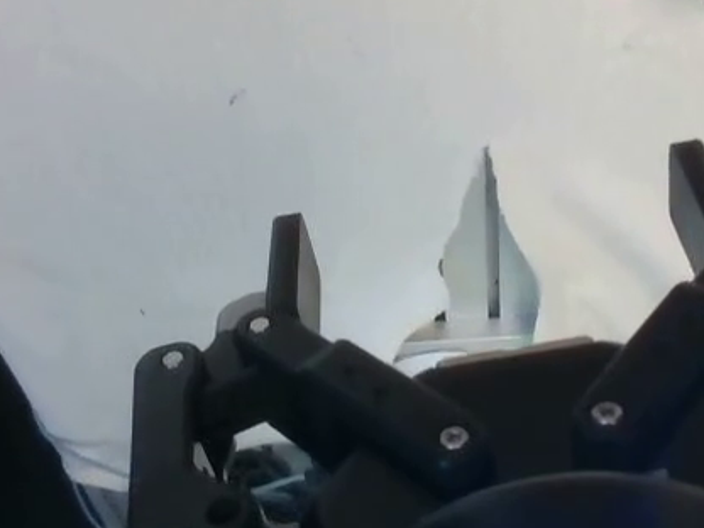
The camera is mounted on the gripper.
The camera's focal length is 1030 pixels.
how far apart the spot at pixel (105, 520) and the spot at pixel (561, 75)
(1) 627.7 cm
(2) 63.0 cm
(3) 291.6 cm
(4) 135.5 cm
2
Give me the range from the camera to the spot at pixel (561, 75).
(1) 36.4 cm
(2) 60.0 cm
2
How far is the spot at pixel (618, 298) from me, looking through this camera?
(1) 119.8 cm
(2) 73.0 cm
2
At what distance from the camera does the spot at pixel (105, 520) appear?
(1) 796.2 cm
(2) 98.0 cm
(3) 396.0 cm
(4) 197.0 cm
2
Quick check: how far is the spot at pixel (476, 214) from the spot at pixel (618, 298)?
(1) 4.9 cm
(2) 8.0 cm
(3) 21.6 cm
(4) 13.1 cm
4
the spot at pixel (476, 214) further than 150 cm from cam
(1) Yes
(2) No
2
Give the depth of the spot at pixel (400, 251) relative to the camera.
(1) 34.5 cm
(2) 70.7 cm
2
